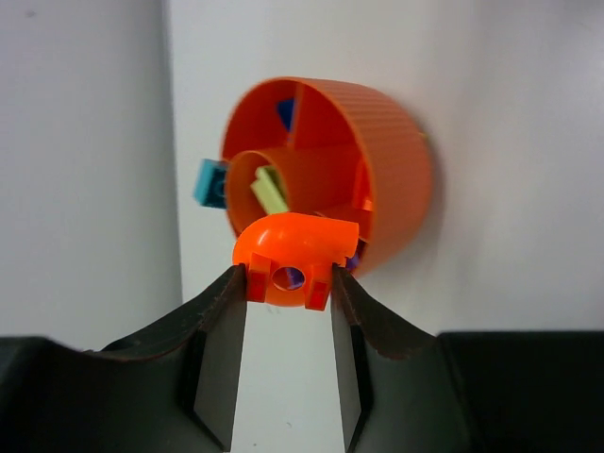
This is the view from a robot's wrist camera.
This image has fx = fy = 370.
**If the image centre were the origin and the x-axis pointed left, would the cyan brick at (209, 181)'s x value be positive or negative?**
positive

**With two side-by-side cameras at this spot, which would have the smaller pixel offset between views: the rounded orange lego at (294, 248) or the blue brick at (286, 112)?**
the blue brick

